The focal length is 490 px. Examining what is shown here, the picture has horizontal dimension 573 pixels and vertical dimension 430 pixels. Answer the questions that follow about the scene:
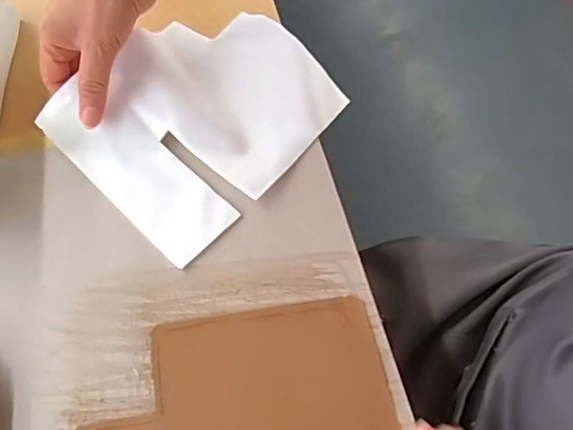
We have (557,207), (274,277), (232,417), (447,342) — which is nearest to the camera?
(232,417)

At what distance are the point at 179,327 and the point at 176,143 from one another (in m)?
0.14

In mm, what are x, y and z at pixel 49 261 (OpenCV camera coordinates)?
(-173, 34, 333)

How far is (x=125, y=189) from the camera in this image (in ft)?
1.19

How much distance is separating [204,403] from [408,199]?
1.15 metres

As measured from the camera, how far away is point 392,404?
0.32 meters

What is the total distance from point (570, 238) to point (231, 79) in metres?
1.20

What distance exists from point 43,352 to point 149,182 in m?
0.14

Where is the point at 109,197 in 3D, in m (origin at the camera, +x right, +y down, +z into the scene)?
(-0.138, -0.013, 0.360)

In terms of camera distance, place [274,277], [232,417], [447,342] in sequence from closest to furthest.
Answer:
[232,417], [274,277], [447,342]

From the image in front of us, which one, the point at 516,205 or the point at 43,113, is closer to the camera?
the point at 43,113

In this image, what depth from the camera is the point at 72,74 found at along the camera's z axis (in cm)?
36.2

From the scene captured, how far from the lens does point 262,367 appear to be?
32.1cm

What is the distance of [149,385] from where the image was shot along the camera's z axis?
0.31m

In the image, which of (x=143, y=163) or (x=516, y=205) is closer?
(x=143, y=163)

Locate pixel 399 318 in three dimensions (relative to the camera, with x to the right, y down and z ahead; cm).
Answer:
(9.6, 9.1, 45.7)

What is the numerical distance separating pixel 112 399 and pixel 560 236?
1311 mm

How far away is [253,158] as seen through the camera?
0.38m

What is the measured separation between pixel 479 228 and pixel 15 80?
1244mm

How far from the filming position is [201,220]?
356mm

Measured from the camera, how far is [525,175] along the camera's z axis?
133.6cm

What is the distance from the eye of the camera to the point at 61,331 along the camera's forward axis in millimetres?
315
